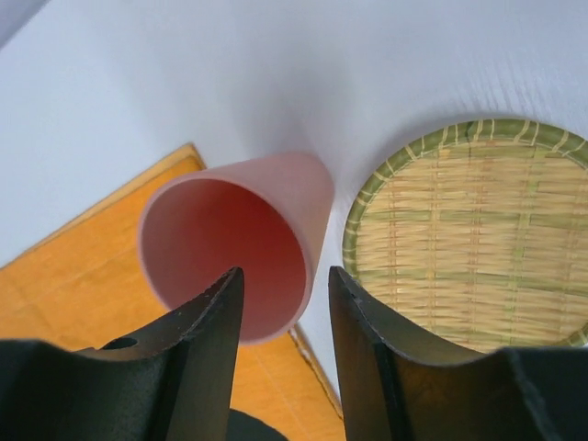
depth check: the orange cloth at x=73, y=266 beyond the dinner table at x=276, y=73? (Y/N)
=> Y
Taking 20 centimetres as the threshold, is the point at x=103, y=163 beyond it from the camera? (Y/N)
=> Y
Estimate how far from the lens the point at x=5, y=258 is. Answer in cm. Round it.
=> 40 centimetres
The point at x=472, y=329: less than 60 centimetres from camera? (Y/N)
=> Y
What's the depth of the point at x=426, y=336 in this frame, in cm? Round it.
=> 8 centimetres
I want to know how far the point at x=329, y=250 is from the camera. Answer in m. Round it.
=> 0.28 metres
